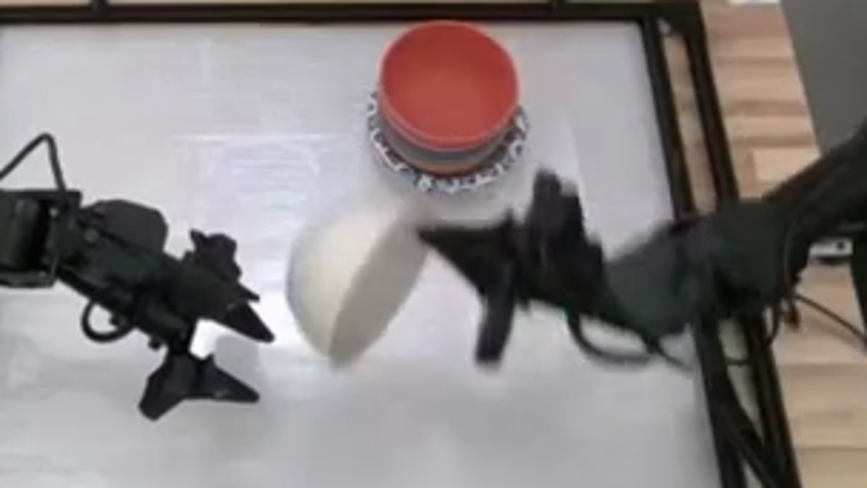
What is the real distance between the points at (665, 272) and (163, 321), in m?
0.410
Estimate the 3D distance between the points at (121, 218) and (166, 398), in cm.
15.3
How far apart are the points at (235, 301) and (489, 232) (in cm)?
25.1
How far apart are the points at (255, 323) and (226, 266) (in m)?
0.107
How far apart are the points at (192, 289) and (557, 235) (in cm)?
30.0
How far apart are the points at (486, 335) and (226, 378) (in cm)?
24.4
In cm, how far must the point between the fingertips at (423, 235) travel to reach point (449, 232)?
2.2
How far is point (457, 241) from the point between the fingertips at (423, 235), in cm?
2.9
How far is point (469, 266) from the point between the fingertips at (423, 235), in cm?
4.6
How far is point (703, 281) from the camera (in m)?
0.622
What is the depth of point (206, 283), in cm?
75.5
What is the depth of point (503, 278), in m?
0.718
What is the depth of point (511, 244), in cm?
74.6
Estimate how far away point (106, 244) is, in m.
0.703
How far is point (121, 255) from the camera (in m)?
0.704
